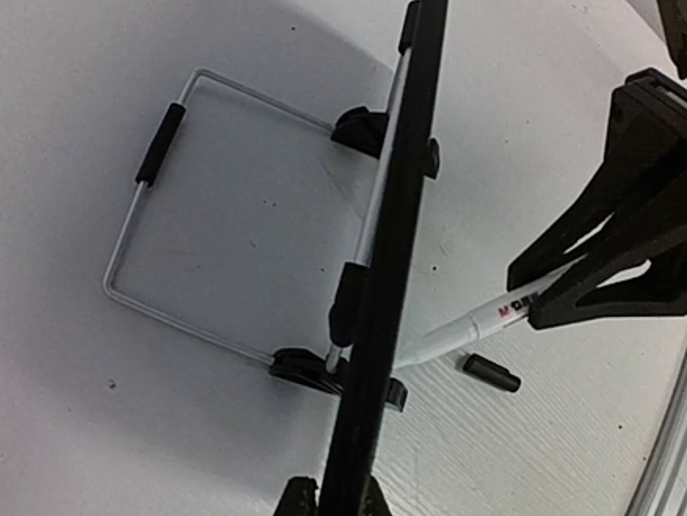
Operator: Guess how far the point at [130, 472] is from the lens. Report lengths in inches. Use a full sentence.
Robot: The point at [130, 472] appears at a camera distance of 9 in.
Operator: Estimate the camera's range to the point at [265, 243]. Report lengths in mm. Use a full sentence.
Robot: In this image, the depth of the point at [265, 243] is roughly 304 mm.
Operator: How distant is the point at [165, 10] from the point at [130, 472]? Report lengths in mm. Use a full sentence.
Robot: The segment joining the point at [130, 472] and the point at [165, 10] has a length of 293 mm.
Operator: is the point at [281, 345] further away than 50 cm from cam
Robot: No.
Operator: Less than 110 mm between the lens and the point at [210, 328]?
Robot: No.
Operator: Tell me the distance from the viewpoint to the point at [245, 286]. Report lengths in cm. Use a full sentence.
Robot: The estimated depth of the point at [245, 286] from the camera is 29 cm.
